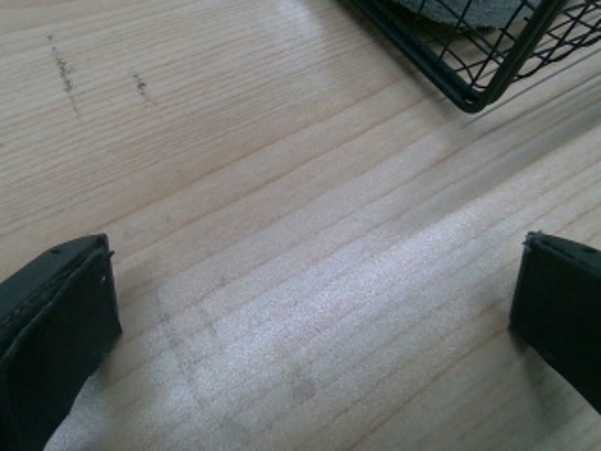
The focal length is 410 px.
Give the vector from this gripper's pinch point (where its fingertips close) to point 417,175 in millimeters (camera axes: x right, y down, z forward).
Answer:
(32, -22, 5)

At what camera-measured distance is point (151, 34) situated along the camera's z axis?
0.140m

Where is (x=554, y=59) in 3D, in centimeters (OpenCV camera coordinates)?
(8.1, -5.3, 13.6)

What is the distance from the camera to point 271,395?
0.090 m

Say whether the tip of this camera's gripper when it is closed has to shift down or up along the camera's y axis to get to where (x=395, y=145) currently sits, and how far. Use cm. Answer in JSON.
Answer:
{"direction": "up", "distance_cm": 3.1}

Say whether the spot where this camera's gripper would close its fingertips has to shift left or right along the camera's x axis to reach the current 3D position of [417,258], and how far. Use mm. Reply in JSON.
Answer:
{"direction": "right", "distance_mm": 29}

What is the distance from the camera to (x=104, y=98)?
4.95 inches

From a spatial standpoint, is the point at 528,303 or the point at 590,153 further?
the point at 590,153

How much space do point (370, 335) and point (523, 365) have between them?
0.035 meters

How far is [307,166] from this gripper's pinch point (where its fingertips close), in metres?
0.025

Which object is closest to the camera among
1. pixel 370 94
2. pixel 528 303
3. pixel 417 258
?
pixel 528 303

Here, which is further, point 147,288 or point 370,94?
point 370,94

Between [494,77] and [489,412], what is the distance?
0.270 feet

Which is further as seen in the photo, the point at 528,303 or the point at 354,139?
the point at 354,139

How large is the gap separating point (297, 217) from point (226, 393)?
4.8 cm

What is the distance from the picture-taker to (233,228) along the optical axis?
0.108m

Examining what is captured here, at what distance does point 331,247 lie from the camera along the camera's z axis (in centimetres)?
10.7

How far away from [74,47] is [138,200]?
0.225 feet

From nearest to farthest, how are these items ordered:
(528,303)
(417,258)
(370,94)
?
1. (528,303)
2. (417,258)
3. (370,94)

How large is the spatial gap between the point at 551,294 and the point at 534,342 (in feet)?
0.047

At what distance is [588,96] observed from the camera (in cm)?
13.6

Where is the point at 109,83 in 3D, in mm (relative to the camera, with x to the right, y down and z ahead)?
(-62, -46, 129)

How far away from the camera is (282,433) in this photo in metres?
0.087

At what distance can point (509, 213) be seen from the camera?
11.4 cm

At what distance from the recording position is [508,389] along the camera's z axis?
0.308ft

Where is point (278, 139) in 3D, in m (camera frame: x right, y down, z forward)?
(-0.007, -0.026, 0.122)

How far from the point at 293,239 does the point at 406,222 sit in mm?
31
